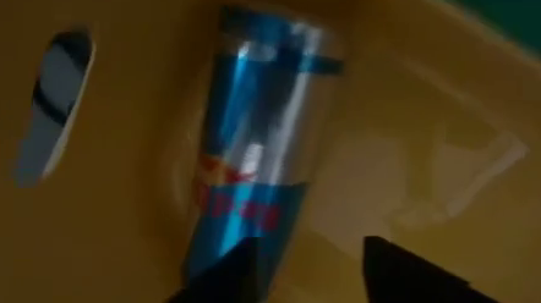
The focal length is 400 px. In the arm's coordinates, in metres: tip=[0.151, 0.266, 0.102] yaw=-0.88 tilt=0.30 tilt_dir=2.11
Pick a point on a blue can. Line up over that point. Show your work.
Blue can: pixel (249, 164)
Spot straight below the gripper: (347, 170)
Offset right in the picture ≈ -0.037 m
Offset up in the picture ≈ 0.011 m
Picture right, in the arm's axes = (cos(yaw), sin(yaw)) = (cos(-0.88), sin(-0.88)) = (0.637, -0.771)
Picture up, in the arm's axes = (-sin(yaw), cos(yaw)) = (0.771, 0.637)
Move = offset right × picture right + offset up × picture up = -0.037 × (0.637, -0.771) + 0.011 × (0.771, 0.637) = (-0.015, 0.036) m
New position = tip + move = (0.151, 0.266) + (-0.015, 0.036) = (0.136, 0.302) m
Length of the move = √((-0.015)² + 0.036²) = 0.039 m
Already lined up (within 0.02 m)? 0.039 ≥ 0.02, so no
